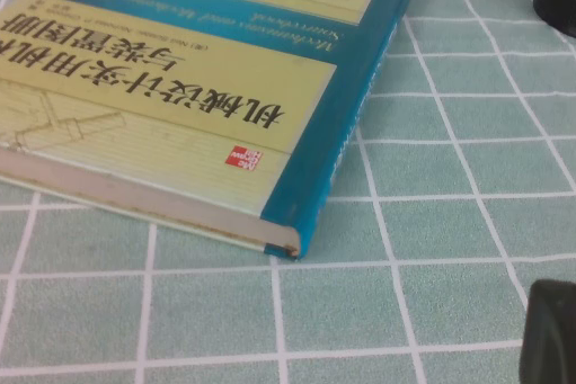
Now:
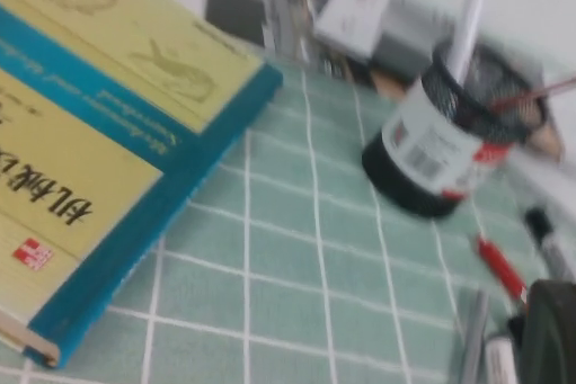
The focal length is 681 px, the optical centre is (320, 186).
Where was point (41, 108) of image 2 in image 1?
[205, 43]
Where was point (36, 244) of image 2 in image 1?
[244, 150]
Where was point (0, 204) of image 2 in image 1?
[199, 125]
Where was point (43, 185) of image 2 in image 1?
[231, 102]
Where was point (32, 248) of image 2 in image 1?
[241, 153]
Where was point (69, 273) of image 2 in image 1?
[282, 167]
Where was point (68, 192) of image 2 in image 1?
[255, 102]
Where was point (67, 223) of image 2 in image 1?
[264, 127]
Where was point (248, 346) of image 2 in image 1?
[483, 204]
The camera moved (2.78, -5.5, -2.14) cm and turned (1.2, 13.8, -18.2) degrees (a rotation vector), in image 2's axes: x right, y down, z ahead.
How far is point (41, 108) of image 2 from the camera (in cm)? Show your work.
Match in image 1: (205, 43)
Lens distortion: small
Corrected for the turn = (205, 43) rotated by (-1.2, -13.8, 18.2) degrees = (83, -8)
Parallax in y = -8 − 108 = -116 px
Pixels from centre = -8 − 186 = -194 px
Depth = (focal length × move down − pixels from centre × move ahead) / parallax = (681 × (-5.5) − (-194) × (-2.14)) / (-116) = (-3745.5 − 415.16) / (-116) = -4160.66 / (-116) = 35.9 cm
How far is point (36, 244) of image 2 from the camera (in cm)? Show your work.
Match in image 1: (244, 150)
Lens distortion: small
Corrected for the turn = (244, 150) rotated by (-1.2, -13.8, 18.2) degrees = (87, 112)
Parallax in y = 112 − 244 = -132 px
Pixels from centre = 112 − 186 = -74 px
Depth = (focal length × move down − pixels from centre × move ahead) / parallax = (681 × (-5.5) − (-74) × (-2.14)) / (-132) = (-3745.5 − 158.36) / (-132) = -3903.86 / (-132) = 29.6 cm
